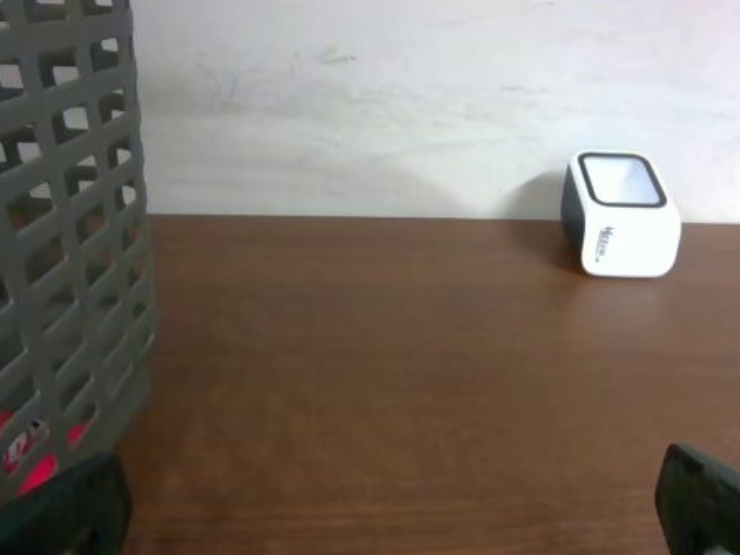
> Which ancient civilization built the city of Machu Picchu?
Machu Picchu was built by the Inca in the 15th century.
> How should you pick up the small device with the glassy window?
Grip it gently by its sides and avoid touching or scratching the glassy window.
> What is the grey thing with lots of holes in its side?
A plastic basket or bin
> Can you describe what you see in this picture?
I see a brown wooden surface against a pale wall, with a grey lattice-sided basket on the left, a small white and dark device on the right, and the tips of my dark gripper at the bottom corners.
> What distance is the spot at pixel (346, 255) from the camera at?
about 54.8 cm
